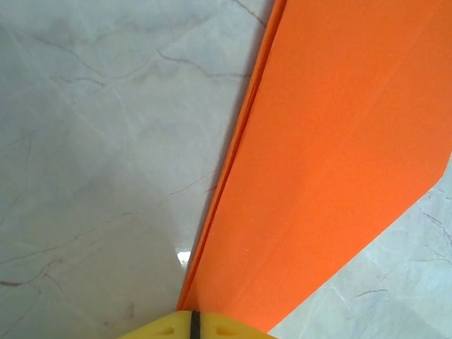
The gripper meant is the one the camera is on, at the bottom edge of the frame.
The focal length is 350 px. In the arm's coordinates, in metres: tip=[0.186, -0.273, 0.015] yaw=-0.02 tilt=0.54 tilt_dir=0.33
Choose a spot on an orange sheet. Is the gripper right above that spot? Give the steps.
Orange sheet: at (366, 70)
Going straight down, the gripper lands at: (190, 328)
Gap right in the picture ≈ 0.057 m
Gap up in the picture ≈ 0.067 m
Picture right, in the arm's axes = (cos(yaw), sin(yaw)) = (cos(-0.02), sin(-0.02)) = (1.000, -0.020)
Picture up, in the arm's axes = (-sin(yaw), cos(yaw)) = (0.020, 1.000)
Move = gap right × picture right + gap up × picture up = 0.057 × (1.000, -0.020) + 0.067 × (0.020, 1.000) = (0.058, 0.066) m
Goal = tip + move = (0.186, -0.273) + (0.058, 0.066) = (0.244, -0.207) m
Distance to move = √(0.058² + 0.066²) = 0.088 m
Lined up (within 0.02 m)? 0.088 ≥ 0.02, so no
